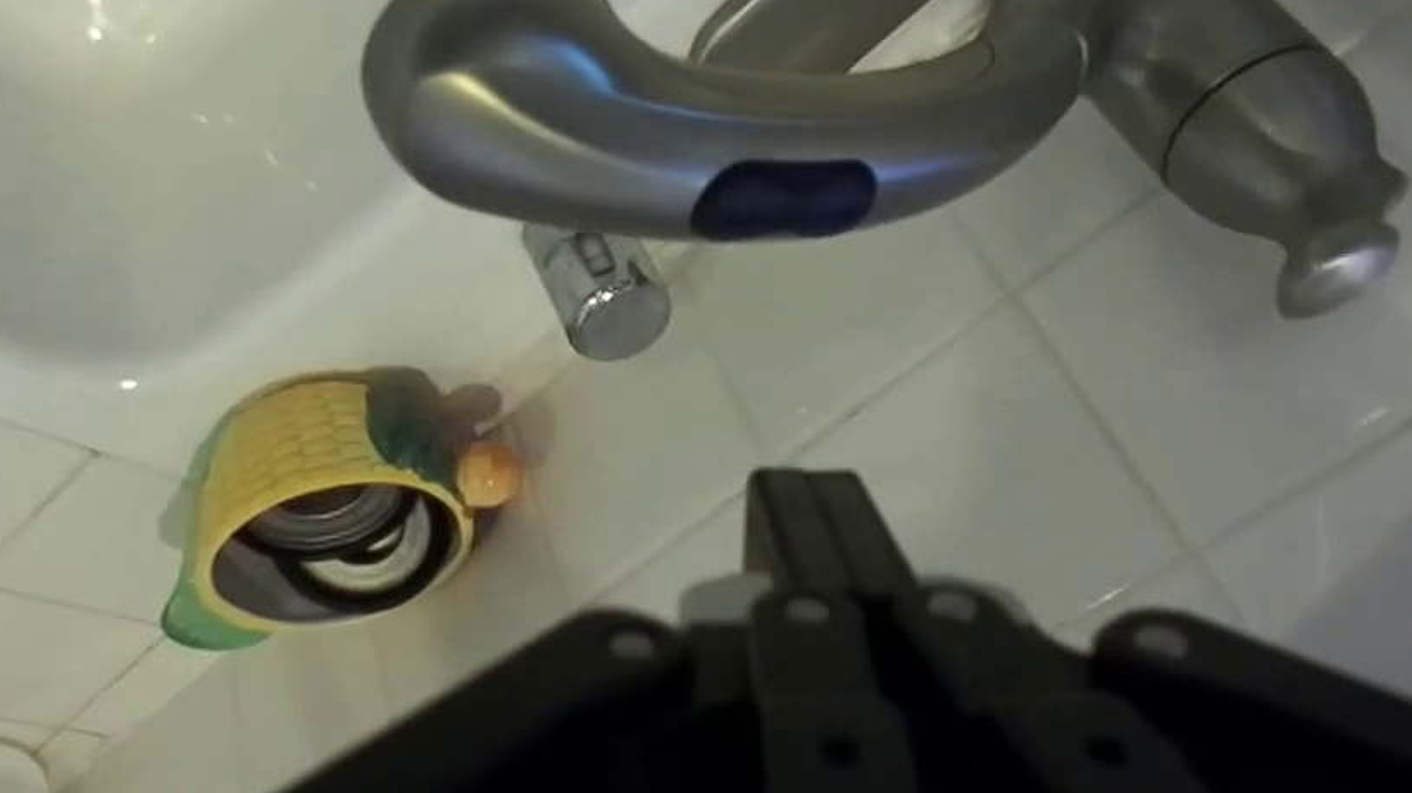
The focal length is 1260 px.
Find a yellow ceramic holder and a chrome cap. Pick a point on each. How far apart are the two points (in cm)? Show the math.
Yellow ceramic holder: pixel (306, 464), depth ≈ 49.7 cm
Chrome cap: pixel (616, 307), depth ≈ 46.8 cm
Gap across the image ≈ 13.5 cm
Depth gap = 49.7 - 46.8 = 2.9 cm
Straight-line distance = √(gap across the image² + depth gap²) = √(13.5² + 2.9²) = 13.8 cm
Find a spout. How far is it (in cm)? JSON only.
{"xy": [616, 137], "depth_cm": 23.5}
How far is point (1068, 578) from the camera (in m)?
0.402
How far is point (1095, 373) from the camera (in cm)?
41.6
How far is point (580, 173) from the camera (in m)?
0.238
